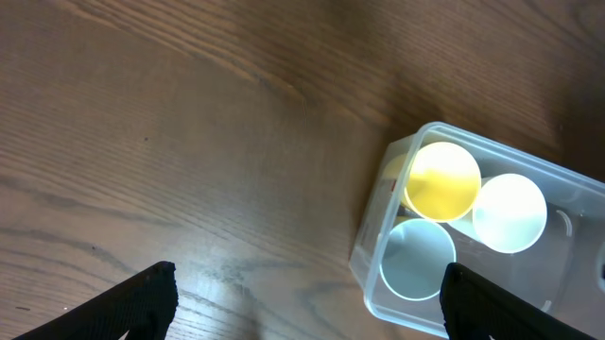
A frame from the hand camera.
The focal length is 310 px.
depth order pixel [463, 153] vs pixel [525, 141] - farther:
pixel [525, 141]
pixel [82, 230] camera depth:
32.8 centimetres
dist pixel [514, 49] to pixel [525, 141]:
12.0 centimetres
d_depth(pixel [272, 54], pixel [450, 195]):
6.3 centimetres
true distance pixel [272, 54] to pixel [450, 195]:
24.4 centimetres
